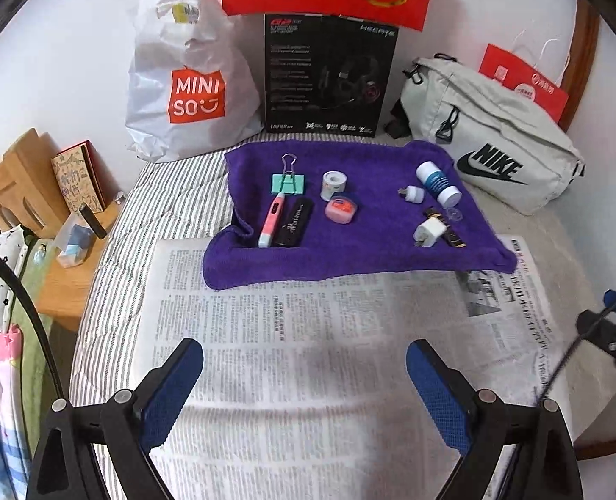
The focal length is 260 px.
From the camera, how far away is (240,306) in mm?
253

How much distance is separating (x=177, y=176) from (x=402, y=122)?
0.442 m

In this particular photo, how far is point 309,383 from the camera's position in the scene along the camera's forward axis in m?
0.208

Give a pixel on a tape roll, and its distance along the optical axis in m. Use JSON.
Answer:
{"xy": [332, 184], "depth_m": 0.317}

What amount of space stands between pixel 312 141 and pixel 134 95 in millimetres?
300

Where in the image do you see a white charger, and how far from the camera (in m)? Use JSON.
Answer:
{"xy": [428, 233], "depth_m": 0.289}

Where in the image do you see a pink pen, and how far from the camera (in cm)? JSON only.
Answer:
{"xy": [272, 220], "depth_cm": 29.6}

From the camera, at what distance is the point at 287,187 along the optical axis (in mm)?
339

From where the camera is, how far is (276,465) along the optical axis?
158 millimetres

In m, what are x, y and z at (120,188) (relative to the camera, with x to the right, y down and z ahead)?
(-0.540, -0.191, 0.597)

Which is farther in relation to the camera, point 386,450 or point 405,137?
point 405,137

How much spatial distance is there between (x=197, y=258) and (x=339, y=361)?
7.53 inches

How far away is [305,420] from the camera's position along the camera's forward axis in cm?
18.1

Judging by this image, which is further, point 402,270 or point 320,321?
point 402,270

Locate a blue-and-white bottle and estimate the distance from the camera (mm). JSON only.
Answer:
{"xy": [438, 182], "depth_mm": 342}

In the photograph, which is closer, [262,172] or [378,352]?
[378,352]

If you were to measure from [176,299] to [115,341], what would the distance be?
0.301 feet

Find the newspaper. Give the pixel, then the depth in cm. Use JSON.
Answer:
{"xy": [309, 335], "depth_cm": 23.9}

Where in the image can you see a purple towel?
(363, 245)

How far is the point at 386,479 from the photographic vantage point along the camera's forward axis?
15.1 cm

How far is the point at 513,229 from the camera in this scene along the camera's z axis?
35.4 cm

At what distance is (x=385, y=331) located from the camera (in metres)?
0.244

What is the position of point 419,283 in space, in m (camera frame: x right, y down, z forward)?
(0.128, 0.037, 0.279)
